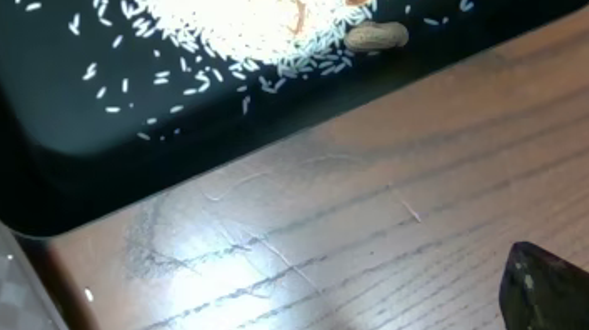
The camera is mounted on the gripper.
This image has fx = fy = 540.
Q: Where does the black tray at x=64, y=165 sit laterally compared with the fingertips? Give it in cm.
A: left: 7.9
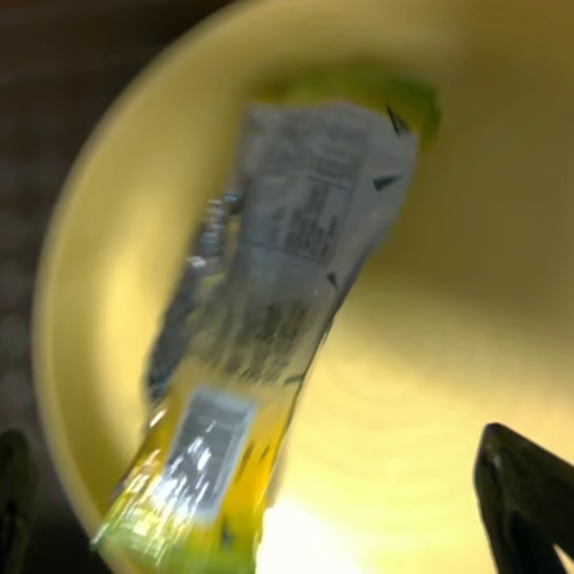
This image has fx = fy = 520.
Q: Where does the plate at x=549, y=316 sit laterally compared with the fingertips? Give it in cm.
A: right: 8.1
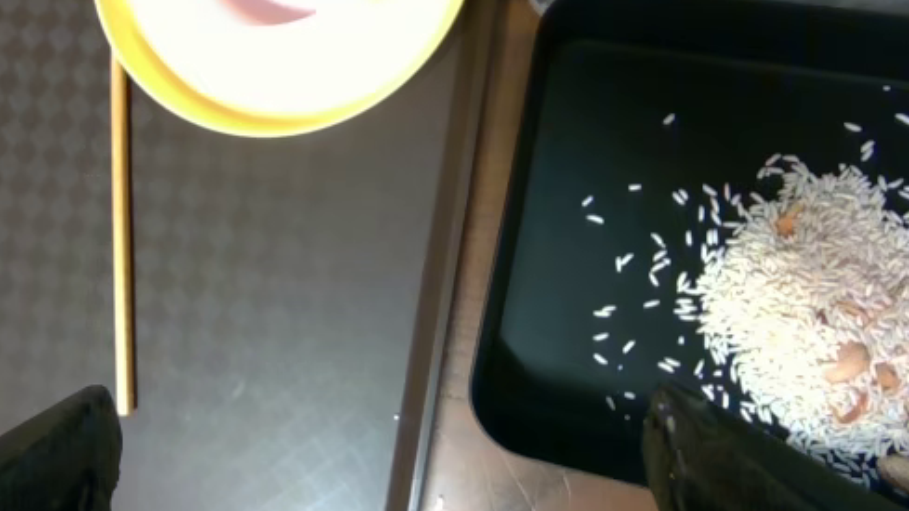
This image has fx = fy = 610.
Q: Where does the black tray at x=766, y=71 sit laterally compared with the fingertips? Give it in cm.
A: right: 16.9
